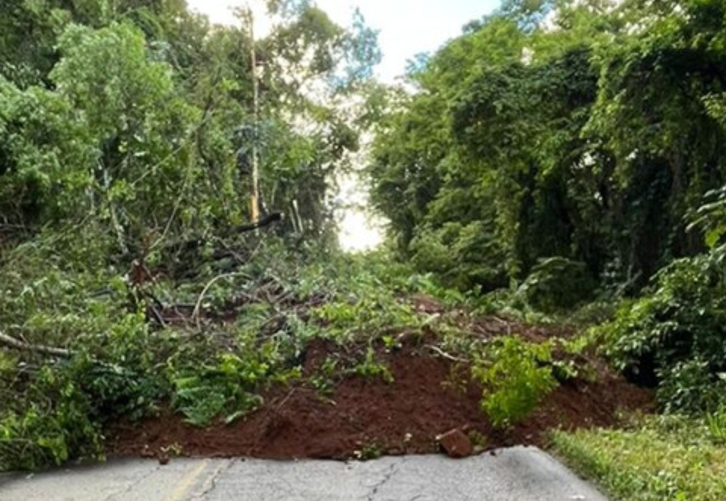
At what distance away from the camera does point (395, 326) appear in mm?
9158

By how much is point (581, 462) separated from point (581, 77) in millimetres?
12179

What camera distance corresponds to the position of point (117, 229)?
11991mm

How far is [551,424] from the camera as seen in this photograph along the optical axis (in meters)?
7.65

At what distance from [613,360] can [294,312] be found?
448 centimetres

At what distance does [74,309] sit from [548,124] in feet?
40.0

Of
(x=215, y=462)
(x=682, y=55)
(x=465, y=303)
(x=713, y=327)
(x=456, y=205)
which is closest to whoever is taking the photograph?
(x=215, y=462)

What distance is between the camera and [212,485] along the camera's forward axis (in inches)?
230

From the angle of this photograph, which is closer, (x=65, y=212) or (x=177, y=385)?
(x=177, y=385)

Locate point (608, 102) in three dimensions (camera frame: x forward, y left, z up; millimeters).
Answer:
(13406, -4555, 2778)

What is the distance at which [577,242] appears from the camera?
770 inches

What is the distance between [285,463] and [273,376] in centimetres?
154

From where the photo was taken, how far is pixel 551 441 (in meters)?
7.10

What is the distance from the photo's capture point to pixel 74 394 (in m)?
7.16

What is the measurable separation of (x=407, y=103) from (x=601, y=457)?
700 inches

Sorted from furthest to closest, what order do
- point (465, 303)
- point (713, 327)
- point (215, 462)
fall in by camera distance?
point (465, 303) → point (713, 327) → point (215, 462)

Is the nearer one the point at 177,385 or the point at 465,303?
the point at 177,385

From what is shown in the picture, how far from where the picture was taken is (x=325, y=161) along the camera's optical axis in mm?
31713

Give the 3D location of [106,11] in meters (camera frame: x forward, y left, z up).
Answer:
(20.62, 7.99, 7.38)

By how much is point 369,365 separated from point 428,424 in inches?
42.3

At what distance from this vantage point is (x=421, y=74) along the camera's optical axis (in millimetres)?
19790

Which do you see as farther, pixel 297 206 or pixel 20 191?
pixel 297 206

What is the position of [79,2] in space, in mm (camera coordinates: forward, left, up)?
(21304, 9154, 7943)
